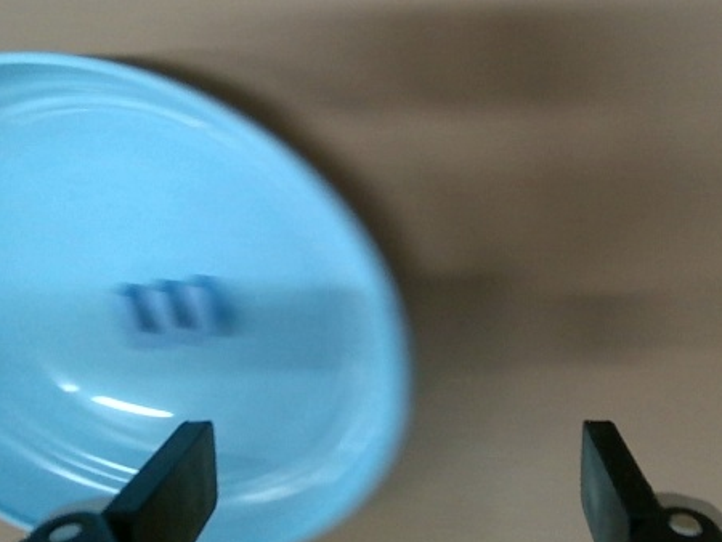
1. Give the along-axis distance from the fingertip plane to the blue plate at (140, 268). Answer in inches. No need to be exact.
About 2 inches.
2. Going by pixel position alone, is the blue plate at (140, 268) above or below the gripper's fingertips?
In the 2D image, the blue plate at (140, 268) is above the gripper's fingertips.
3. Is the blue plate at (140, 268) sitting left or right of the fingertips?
I'm going with left.
